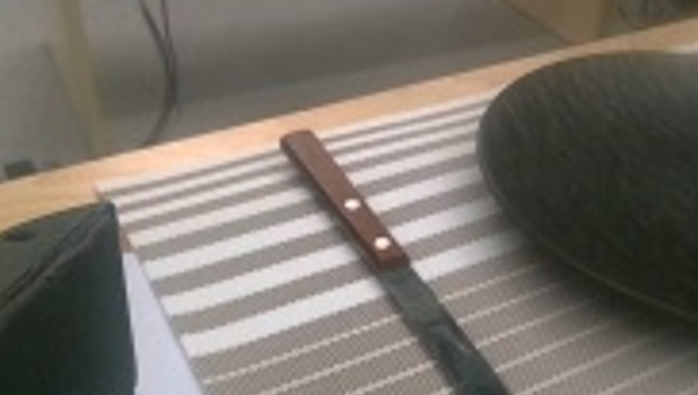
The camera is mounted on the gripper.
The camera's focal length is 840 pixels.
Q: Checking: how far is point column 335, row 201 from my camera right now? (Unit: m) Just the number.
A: 0.344
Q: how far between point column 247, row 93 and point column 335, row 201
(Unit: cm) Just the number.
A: 163.9
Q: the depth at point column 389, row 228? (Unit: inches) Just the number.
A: 13.5
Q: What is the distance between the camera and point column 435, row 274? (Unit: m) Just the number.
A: 0.319
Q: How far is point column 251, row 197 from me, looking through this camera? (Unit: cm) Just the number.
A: 36.1
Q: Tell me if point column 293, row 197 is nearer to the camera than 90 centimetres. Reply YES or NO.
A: YES
